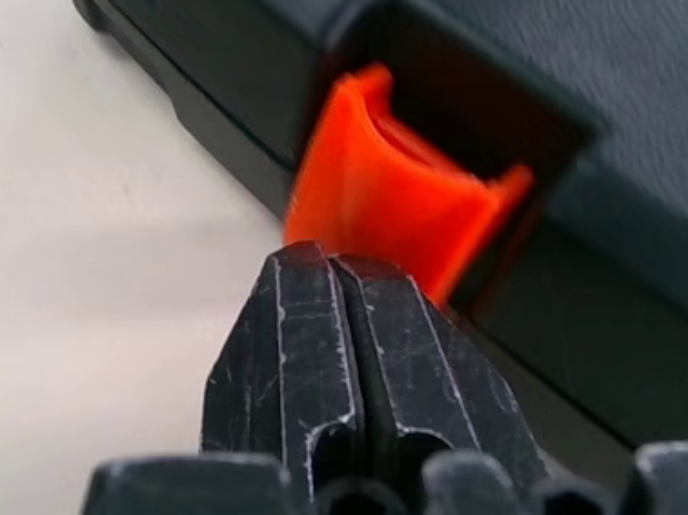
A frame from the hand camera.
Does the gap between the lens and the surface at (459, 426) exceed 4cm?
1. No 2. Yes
2
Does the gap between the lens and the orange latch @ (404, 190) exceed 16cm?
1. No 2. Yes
1
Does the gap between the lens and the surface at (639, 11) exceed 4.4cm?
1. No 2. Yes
2
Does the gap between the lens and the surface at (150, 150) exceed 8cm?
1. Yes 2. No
1
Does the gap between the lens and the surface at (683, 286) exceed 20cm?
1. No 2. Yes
1
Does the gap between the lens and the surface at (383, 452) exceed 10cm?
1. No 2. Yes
1
